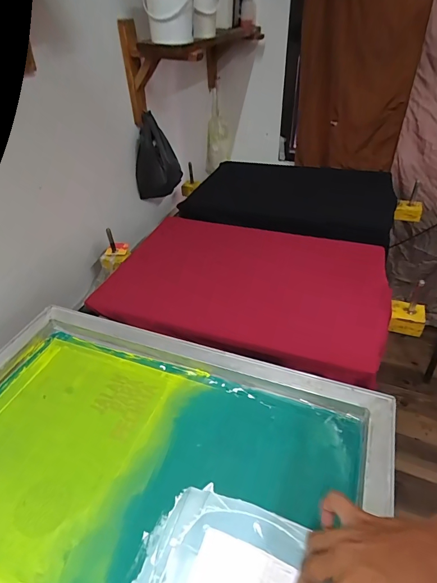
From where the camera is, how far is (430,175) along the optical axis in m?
1.284

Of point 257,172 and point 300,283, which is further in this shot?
point 257,172

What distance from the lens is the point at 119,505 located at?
46.3cm

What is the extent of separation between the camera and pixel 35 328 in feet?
2.255

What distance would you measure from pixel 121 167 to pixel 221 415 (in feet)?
2.743

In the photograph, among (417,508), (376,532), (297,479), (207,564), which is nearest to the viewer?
(376,532)

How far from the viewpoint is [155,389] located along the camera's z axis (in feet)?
1.977

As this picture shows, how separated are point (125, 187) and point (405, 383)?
1410mm

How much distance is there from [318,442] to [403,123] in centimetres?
119.4

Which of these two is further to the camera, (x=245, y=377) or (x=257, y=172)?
(x=257, y=172)

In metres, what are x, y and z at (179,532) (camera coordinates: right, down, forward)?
(-0.048, 0.296, 0.439)

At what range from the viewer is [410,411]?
145.5cm

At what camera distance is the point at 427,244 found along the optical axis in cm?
138.4

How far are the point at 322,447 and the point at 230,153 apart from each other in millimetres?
1381

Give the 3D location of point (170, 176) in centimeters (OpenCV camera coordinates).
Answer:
(-15.4, -36.9, 114.8)

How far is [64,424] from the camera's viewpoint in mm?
559

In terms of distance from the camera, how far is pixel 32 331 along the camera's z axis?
0.683 metres

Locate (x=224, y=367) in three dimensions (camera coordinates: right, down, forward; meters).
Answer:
(0.010, 0.129, 0.603)

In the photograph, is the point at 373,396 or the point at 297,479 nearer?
the point at 297,479

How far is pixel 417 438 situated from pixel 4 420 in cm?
144.4

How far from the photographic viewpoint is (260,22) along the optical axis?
4.175ft

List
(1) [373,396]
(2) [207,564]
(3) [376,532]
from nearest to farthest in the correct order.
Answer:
(3) [376,532], (2) [207,564], (1) [373,396]

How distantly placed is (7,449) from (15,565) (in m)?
0.161
